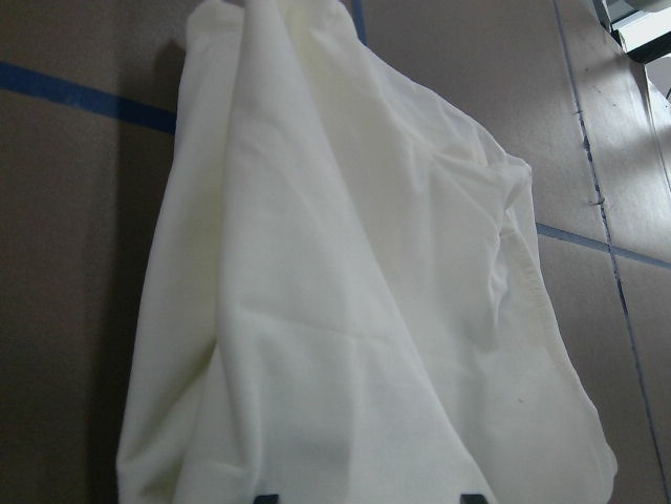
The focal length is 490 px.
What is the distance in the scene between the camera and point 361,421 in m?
0.172

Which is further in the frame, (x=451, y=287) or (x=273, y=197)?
(x=451, y=287)

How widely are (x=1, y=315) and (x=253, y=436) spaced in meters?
0.085

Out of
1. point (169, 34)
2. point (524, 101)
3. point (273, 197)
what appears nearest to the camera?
point (273, 197)

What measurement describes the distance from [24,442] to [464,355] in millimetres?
231

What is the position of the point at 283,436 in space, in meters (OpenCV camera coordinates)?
(-0.017, 0.059, 0.159)

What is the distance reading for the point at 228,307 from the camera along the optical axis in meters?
0.159

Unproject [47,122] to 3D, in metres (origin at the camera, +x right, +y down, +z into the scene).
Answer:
(-0.100, -0.046, 0.169)

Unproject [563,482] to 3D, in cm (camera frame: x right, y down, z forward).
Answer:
(15.1, 15.1, 32.2)

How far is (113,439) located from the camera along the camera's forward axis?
160 millimetres

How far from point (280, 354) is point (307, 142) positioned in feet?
0.265

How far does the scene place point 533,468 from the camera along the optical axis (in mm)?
310

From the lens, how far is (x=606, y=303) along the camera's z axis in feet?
1.649

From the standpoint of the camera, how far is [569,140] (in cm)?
54.3

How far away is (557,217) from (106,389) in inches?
16.71

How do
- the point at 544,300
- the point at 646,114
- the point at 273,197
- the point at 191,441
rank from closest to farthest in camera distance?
the point at 191,441 < the point at 273,197 < the point at 544,300 < the point at 646,114

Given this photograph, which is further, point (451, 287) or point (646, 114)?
point (646, 114)

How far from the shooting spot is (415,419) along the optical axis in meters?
0.192

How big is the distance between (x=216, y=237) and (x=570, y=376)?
12.18 inches

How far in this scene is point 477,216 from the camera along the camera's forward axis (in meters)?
0.311

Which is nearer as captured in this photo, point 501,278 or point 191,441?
point 191,441

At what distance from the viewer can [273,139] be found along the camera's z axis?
0.178 meters

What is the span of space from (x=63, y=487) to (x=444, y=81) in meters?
0.346
